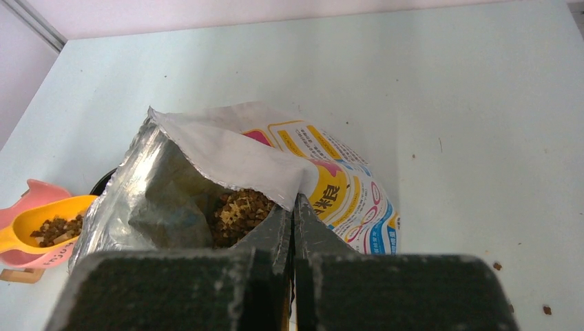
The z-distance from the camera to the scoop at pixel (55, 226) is 0.383 metres.
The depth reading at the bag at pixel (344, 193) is 0.194 metres.
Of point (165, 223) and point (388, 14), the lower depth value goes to point (165, 223).
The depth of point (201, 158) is 0.141 metres.
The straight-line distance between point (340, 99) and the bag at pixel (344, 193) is 0.361 metres.
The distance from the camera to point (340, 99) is 0.526 metres.
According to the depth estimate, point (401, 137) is 0.471 metres from the camera.
